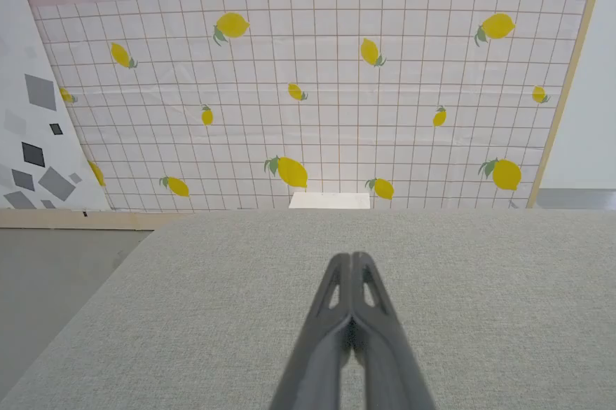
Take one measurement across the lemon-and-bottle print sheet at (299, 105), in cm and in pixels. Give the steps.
True span ≈ 124.8 cm
Opposite edges: (67, 105), (558, 105)
Span in the image = 558 − 67 = 491 px
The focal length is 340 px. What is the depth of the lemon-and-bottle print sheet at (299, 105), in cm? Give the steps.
Distance from the camera = focal length × true span / span in the image = 340 × 124.8 / 491 = 86.4 cm
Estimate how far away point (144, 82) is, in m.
0.834
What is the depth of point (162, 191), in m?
1.009
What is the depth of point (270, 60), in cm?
79.8
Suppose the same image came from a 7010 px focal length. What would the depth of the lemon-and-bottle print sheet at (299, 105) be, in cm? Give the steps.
Distance from the camera = focal length × true span / span in the image = 7010 × 124.8 / 491 = 1781.8 cm
